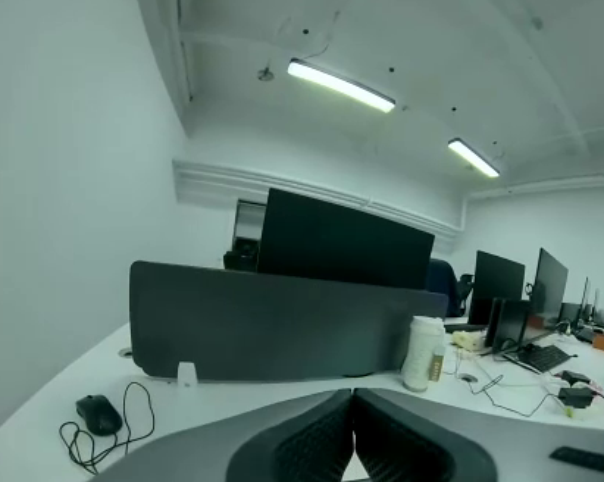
Query: Range to point (x=213, y=125)? Answer in metres. Return JSON.
Result: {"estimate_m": 3.21}
Query: quick q: point (x=516, y=182) farther from cam than point (x=519, y=128)? Return JSON.
Result: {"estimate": true}
Query: depth of point (x=210, y=316)
Answer in metres. Return JSON.
Result: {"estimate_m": 0.43}
Query: Camera-wise, point (x=165, y=259) or point (x=475, y=238), which is closer? Return JSON.
Result: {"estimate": "point (x=165, y=259)"}
